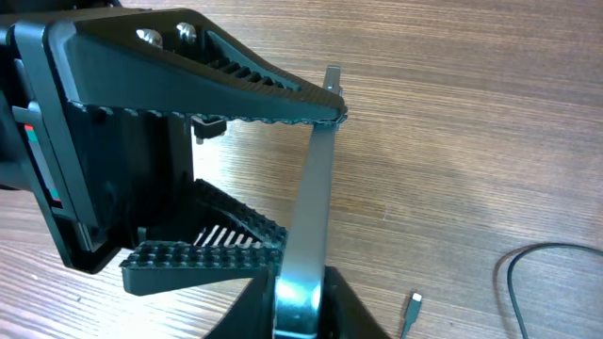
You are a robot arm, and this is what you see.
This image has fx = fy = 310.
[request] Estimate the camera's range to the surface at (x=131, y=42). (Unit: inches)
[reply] 3.5 in
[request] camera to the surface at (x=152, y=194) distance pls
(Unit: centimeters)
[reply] 14.9 cm
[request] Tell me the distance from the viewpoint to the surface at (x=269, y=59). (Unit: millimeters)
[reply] 370 mm
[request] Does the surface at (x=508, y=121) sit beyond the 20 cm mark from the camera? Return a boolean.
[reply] true
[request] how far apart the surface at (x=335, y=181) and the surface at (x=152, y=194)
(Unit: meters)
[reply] 0.230 m
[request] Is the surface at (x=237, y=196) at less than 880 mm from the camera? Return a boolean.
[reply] true
